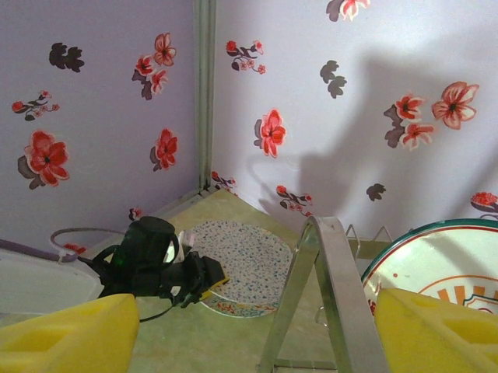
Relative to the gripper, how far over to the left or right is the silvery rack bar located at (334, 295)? 0.049 meters to the right.
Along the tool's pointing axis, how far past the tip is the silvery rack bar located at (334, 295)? Roughly 0.068 meters.
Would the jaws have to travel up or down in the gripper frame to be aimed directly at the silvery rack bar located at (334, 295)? Down.
